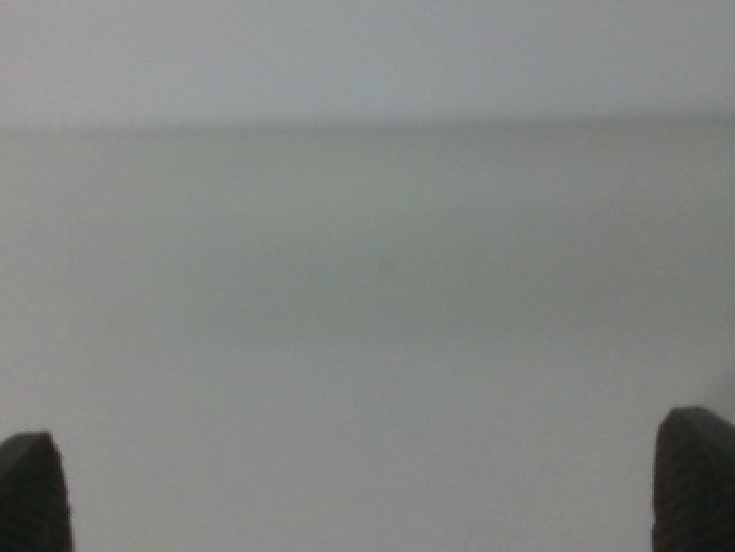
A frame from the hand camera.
1. Which is further into the scene, the point at (540, 252) or the point at (655, 416)?
The point at (540, 252).
2. The point at (697, 531) vs the point at (527, 378), which is nearer the lens?
The point at (697, 531).
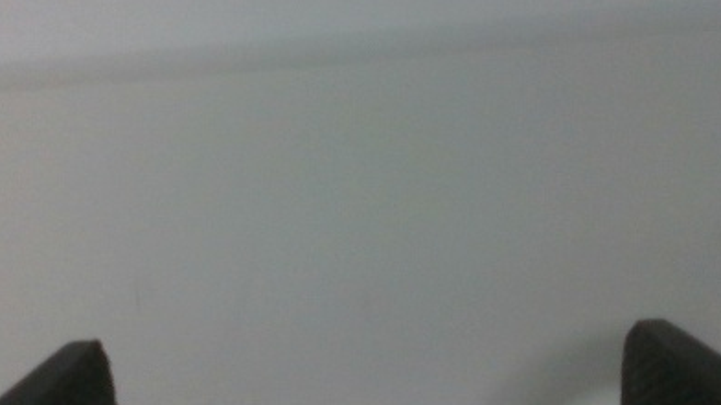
3. Which is further into the scene, the point at (291, 199) or the point at (70, 372)?
The point at (291, 199).
4. The point at (475, 89) vs the point at (24, 335), which is nearer the lens?
The point at (24, 335).
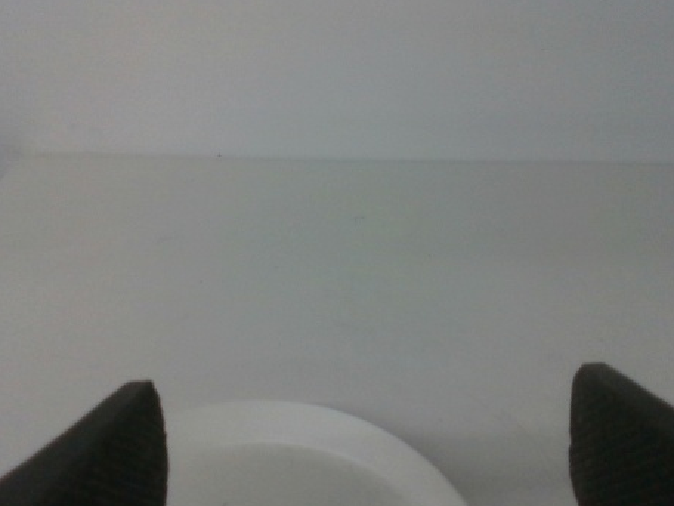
5. Which is further into the scene, the point at (625, 345) or the point at (634, 218)?
The point at (634, 218).
6. The point at (408, 289) vs the point at (210, 135), which is nearer the lens?
The point at (408, 289).
